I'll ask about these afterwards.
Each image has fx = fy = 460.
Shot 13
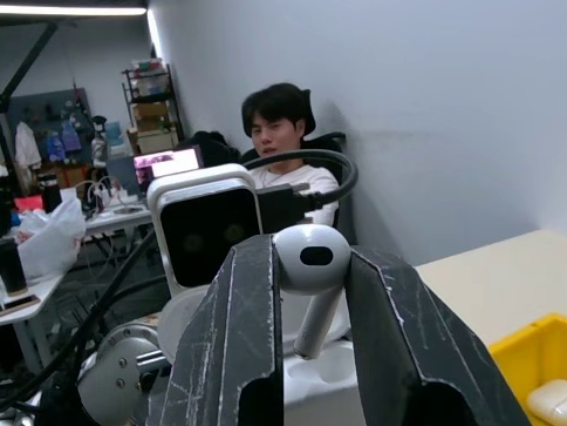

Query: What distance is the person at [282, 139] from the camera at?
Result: roughly 134.6 cm
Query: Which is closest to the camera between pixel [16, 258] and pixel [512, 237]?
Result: pixel [512, 237]
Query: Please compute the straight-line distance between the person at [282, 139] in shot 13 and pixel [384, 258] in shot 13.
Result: roughly 127.8 cm
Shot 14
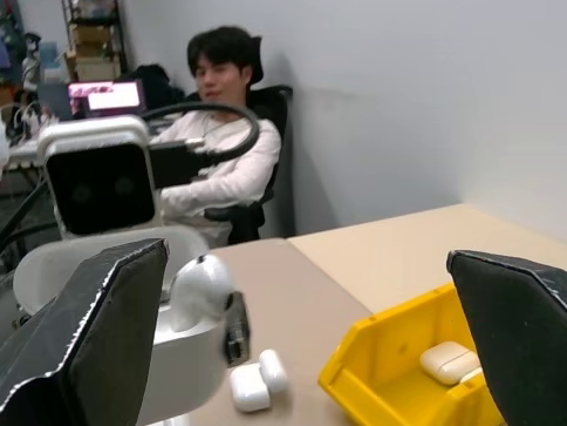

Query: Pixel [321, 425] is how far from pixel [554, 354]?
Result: roughly 34.1 cm
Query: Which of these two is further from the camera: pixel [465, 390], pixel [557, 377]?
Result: pixel [465, 390]
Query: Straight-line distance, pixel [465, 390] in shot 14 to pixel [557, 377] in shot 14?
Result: roughly 26.9 cm
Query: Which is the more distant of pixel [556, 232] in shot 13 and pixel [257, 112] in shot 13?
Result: pixel [257, 112] in shot 13
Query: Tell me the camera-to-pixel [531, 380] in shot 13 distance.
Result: roughly 40.3 cm
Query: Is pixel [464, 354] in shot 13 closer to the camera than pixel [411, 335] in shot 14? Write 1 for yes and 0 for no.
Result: 1
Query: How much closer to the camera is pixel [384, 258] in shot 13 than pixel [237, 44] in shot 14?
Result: 119.8 cm
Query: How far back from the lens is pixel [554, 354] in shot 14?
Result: roughly 6.8 cm
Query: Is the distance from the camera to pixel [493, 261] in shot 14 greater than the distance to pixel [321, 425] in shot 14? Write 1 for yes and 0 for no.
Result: 0
